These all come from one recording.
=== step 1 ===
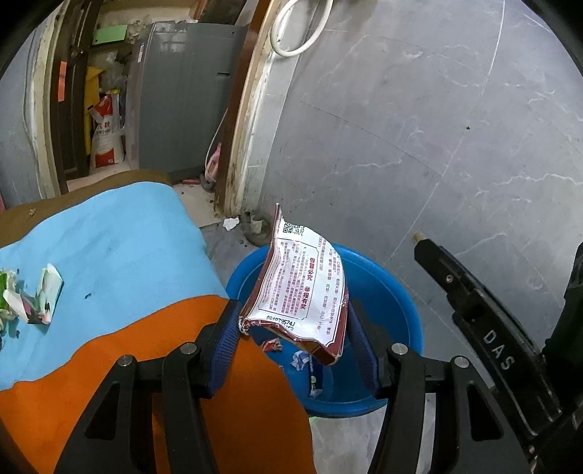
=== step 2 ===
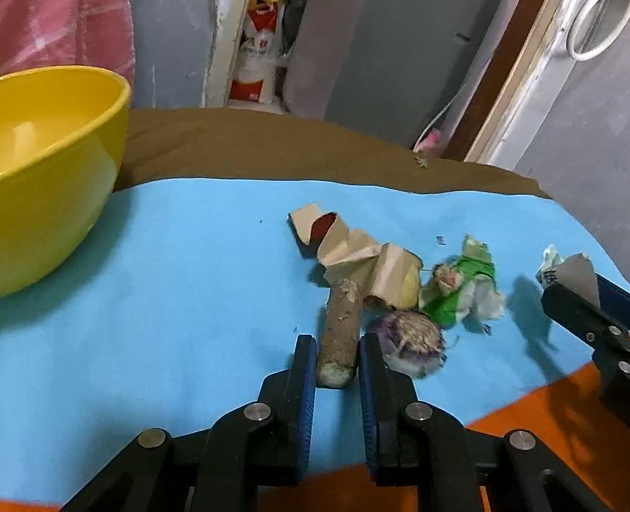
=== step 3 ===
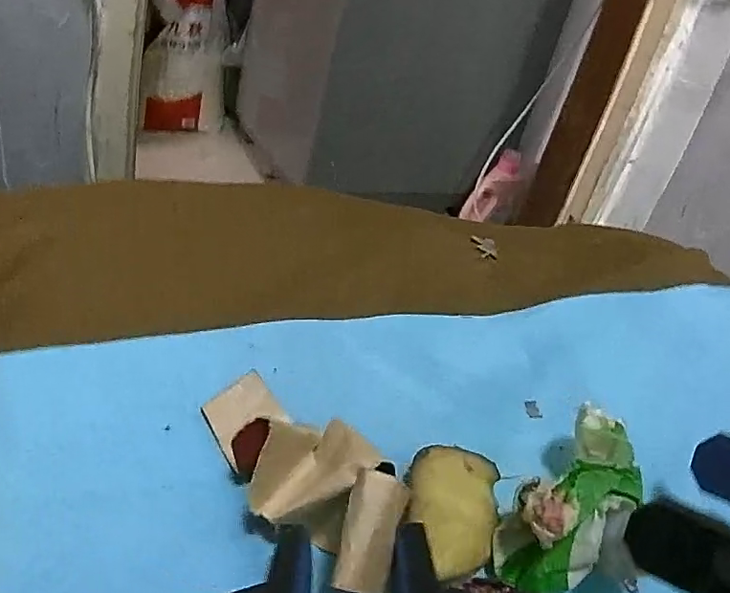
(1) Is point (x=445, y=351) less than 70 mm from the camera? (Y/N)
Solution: N
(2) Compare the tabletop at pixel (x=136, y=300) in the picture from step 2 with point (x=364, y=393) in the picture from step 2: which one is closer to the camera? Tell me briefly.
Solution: Looks like point (x=364, y=393) in the picture from step 2.
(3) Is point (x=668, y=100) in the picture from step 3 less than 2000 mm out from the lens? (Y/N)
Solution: Y
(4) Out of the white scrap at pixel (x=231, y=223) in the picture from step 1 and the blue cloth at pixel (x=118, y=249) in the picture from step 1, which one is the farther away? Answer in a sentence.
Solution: The white scrap is more distant.
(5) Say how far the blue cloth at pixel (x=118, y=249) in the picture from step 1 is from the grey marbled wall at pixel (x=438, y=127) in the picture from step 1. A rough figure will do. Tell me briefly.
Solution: About 587 mm apart.
